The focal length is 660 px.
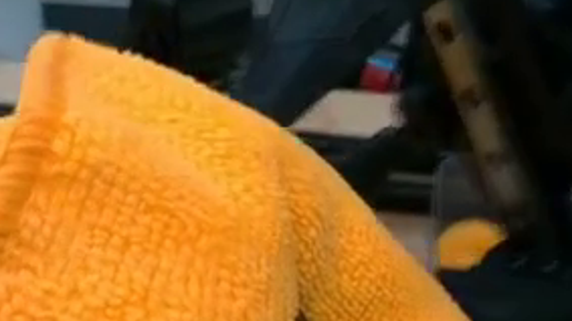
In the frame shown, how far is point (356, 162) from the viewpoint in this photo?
0.508 meters

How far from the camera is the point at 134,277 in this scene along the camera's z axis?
3.21 inches

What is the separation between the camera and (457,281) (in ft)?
0.665

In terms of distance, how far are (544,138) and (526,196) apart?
1.7 centimetres

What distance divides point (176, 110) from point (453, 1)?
9.8cm

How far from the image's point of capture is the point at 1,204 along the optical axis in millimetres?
80

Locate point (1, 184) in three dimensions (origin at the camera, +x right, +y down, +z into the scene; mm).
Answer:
(-37, 3, 81)

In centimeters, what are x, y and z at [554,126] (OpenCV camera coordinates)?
(7.0, -0.8, 18.8)

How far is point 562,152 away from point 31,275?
156 mm

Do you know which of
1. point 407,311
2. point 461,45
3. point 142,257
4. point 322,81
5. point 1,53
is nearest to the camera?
point 142,257

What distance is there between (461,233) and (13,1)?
2.136 meters

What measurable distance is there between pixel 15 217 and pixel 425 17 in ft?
0.428

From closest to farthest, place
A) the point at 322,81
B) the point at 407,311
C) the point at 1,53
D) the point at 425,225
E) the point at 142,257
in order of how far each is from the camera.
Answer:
the point at 142,257 → the point at 407,311 → the point at 322,81 → the point at 425,225 → the point at 1,53

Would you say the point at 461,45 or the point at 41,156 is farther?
the point at 461,45

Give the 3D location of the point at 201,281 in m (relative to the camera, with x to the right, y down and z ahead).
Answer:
(-0.011, 0.016, 0.084)

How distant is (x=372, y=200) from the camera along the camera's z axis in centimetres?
51.2

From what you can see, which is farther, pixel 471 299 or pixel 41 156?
pixel 471 299

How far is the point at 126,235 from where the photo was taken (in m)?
0.084

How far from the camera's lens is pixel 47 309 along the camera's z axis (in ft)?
0.248

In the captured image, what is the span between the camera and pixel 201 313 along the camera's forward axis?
81mm

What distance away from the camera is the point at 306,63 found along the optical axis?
0.147 meters

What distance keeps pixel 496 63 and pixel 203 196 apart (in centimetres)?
11.8

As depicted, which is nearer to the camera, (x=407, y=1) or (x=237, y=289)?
(x=237, y=289)
